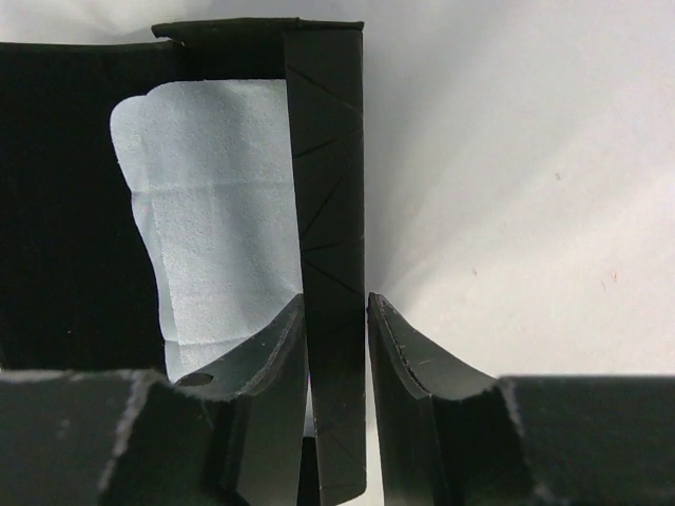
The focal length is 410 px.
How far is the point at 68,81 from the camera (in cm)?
11.9

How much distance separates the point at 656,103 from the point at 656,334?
9.1 cm

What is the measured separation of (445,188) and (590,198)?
0.169 feet

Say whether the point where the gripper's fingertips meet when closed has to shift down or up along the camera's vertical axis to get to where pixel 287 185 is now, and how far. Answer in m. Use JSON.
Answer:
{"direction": "up", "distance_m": 0.040}

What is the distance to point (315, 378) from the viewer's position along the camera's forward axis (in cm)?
12.9

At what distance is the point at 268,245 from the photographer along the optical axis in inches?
5.48

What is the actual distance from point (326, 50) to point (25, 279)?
0.130 metres

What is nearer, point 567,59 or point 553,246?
point 567,59

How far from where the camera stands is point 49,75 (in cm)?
11.8

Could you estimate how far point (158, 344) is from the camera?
153mm

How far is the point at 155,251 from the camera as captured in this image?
137mm

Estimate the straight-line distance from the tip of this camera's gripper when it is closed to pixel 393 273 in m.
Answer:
0.022

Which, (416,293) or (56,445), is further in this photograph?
(416,293)

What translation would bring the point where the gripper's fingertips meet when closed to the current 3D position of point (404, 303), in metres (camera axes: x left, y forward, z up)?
(-0.024, 0.005, -0.001)

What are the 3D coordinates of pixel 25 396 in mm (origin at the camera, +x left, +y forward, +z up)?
(26, 33, -12)

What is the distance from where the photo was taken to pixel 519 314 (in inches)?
6.24

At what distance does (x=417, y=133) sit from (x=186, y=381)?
0.324 feet

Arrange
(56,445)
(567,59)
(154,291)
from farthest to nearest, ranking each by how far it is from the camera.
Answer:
(154,291) → (567,59) → (56,445)

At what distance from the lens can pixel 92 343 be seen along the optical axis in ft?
0.507

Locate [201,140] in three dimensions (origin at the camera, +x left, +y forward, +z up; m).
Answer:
(0.042, 0.123, 0.035)

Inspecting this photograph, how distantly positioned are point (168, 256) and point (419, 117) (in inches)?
3.67

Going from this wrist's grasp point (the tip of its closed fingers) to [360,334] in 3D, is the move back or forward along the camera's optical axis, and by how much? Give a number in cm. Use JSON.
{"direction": "back", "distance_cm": 2.3}

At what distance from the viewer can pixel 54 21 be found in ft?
0.377

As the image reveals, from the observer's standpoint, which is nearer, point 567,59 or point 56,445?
point 56,445

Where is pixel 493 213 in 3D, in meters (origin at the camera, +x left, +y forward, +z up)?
(-0.052, 0.142, 0.015)

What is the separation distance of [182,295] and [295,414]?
0.066 m

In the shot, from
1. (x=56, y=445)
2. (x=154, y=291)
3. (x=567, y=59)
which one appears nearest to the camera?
(x=56, y=445)
